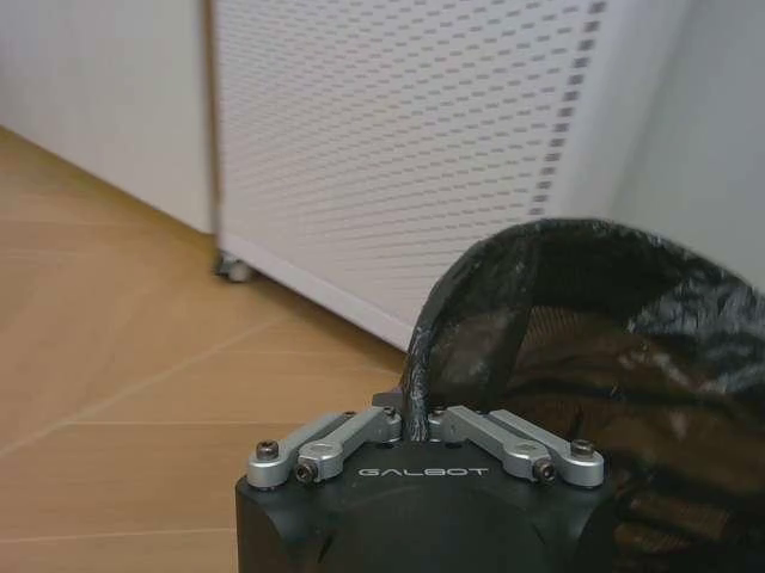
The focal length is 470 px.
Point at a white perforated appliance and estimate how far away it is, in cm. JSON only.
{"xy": [395, 130], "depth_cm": 54.7}
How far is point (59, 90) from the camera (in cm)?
100.2
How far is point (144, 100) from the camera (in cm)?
82.5
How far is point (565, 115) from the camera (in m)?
0.435
